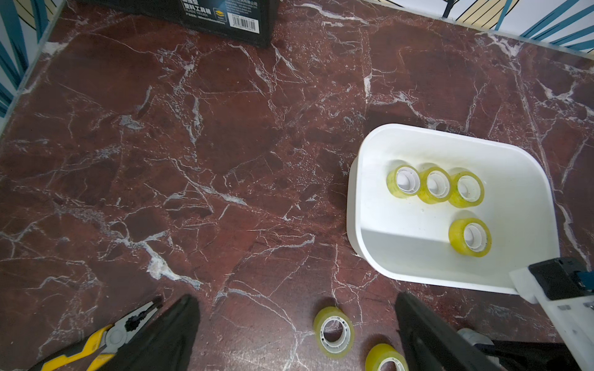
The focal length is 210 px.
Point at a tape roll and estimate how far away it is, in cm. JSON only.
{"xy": [335, 349], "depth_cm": 23.9}
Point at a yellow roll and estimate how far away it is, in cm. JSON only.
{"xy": [467, 196], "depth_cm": 29.6}
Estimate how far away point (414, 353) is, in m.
0.082
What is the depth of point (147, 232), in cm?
25.3
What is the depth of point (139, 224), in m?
0.254
